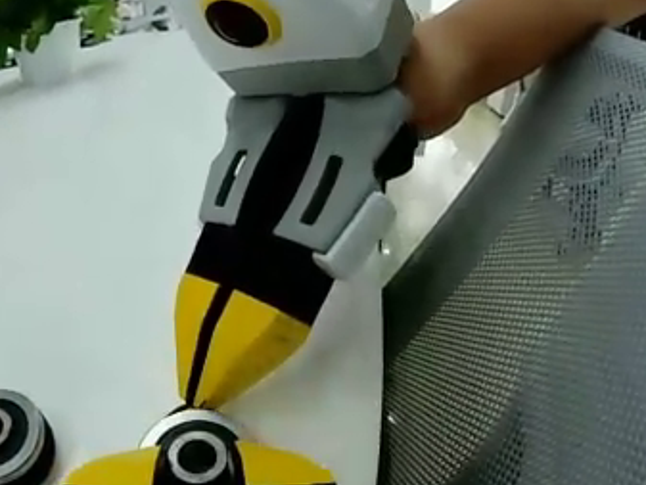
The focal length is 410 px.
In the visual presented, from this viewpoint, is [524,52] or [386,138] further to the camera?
[524,52]

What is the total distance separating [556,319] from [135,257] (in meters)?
0.220

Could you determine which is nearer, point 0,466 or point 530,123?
point 0,466

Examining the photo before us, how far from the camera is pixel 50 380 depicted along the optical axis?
0.464 ft

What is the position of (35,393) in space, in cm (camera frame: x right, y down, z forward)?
(-12.0, 6.6, 13.3)

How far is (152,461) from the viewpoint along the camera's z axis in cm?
8.9

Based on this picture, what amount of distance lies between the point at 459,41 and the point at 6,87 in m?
0.921

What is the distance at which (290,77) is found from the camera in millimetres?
146

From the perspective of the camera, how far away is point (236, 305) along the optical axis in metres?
0.133

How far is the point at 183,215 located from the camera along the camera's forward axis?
0.263 metres

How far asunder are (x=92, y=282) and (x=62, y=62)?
68.3 cm

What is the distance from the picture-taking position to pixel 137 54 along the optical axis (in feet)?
2.905

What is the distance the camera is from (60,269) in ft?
0.662

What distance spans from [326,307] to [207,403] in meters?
0.091

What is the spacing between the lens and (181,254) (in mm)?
229

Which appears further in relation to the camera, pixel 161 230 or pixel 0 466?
pixel 161 230

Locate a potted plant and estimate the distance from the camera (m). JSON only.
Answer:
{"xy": [43, 8], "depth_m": 0.520}

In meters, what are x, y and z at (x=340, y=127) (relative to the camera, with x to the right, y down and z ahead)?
(0.007, -0.041, 0.143)
